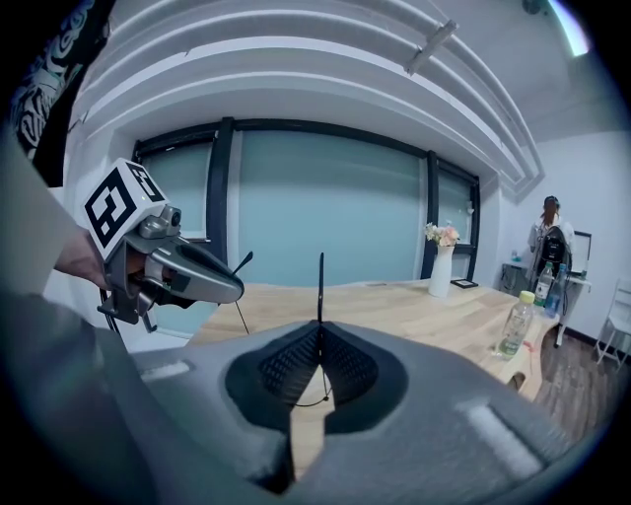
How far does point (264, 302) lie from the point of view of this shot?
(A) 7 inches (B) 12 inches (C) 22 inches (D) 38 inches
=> C
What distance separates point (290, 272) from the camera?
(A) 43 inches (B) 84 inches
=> A
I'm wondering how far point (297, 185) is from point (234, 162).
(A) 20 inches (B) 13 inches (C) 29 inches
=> A
